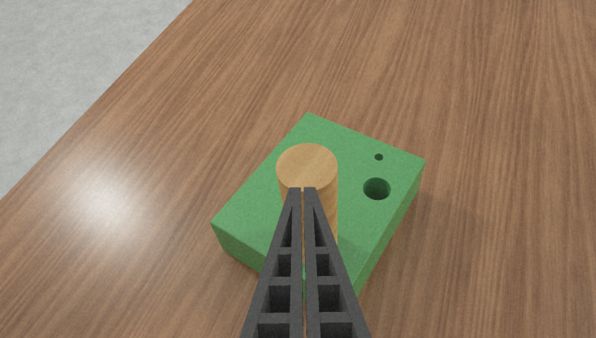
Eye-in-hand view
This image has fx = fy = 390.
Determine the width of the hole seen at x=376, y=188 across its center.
~14 mm
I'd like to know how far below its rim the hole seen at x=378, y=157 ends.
~4 mm
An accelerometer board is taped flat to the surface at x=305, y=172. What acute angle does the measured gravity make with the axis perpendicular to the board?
~0 degrees
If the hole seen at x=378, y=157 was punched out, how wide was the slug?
~5 mm
